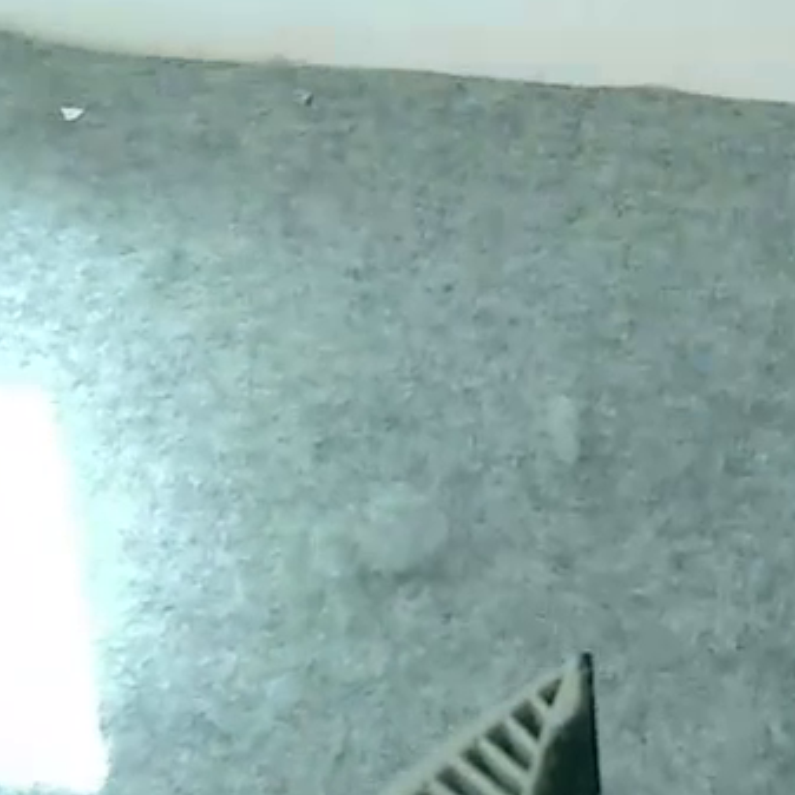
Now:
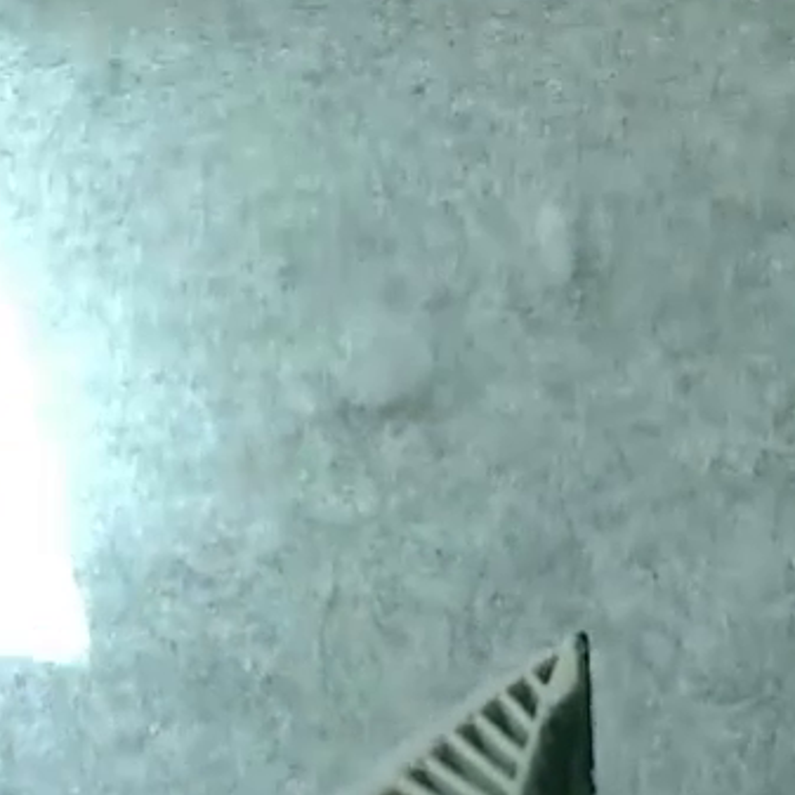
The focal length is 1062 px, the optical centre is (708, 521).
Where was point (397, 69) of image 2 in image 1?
[430, 269]
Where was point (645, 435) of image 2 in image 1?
[639, 606]
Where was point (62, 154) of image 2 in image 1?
[122, 331]
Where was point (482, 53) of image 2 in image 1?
[507, 258]
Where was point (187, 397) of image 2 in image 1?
[220, 559]
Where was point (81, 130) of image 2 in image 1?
[142, 311]
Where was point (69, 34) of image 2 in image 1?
[134, 225]
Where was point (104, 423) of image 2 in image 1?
[141, 582]
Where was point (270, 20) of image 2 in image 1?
[318, 222]
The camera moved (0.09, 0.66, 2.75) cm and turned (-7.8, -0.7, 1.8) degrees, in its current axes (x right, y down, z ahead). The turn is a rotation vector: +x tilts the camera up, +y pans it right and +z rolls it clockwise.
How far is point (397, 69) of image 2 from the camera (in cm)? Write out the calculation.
In image 1: (430, 269)
Lens distortion: small
Corrected for the turn = (430, 269) rotated by (7.8, 0.7, -1.8) degrees = (422, 121)
Parallax in y = 121 − 69 = 52 px
Pixels from centre = 121 − 521 = -400 px
Depth = (focal length × move down − pixels from centre × move ahead) / parallax = (1062 × 0.66 − (-400) × 2.75) / 52 = (700.92 − (-1100)) / 52 = 1800.92 / 52 = 34.6 cm
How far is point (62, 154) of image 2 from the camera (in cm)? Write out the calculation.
In image 1: (122, 331)
Lens distortion: small
Corrected for the turn = (122, 331) rotated by (7.8, 0.7, -1.8) degrees = (112, 198)
Parallax in x = 112 − 62 = 50 px
Pixels from centre = 112 − 708 = -596 px
Depth = (focal length × move right − pixels from centre × move ahead) / parallax = (1062 × 0.09 − (-596) × 2.75) / 50 = (95.58 − (-1639)) / 50 = 1734.58 / 50 = 34.7 cm
